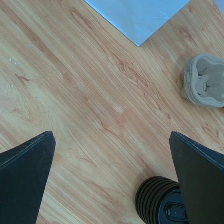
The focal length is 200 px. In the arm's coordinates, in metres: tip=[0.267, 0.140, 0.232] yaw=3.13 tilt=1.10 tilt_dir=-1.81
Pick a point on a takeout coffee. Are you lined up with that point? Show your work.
Takeout coffee: pixel (160, 203)
Spot straight below the gripper: (63, 142)
Offset right in the image ≈ 0.136 m
Offset up in the image ≈ -0.093 m
Image right, in the arm's axes = (cos(yaw), sin(yaw)) = (cos(3.13), sin(3.13)) = (-1.000, 0.012)
Image up, in the arm's axes = (-sin(yaw), cos(yaw)) = (-0.012, -1.000)
Move = offset right × image right + offset up × image up = 0.136 × (-1.000, 0.012) + (-0.093) × (-0.012, -1.000) = (-0.135, 0.095) m
Goal = tip + move = (0.267, 0.140) + (-0.135, 0.095) = (0.132, 0.235) m
Length of the move = √((-0.135)² + 0.095²) = 0.165 m
Lined up (within 0.02 m)? 0.165 ≥ 0.02, so no
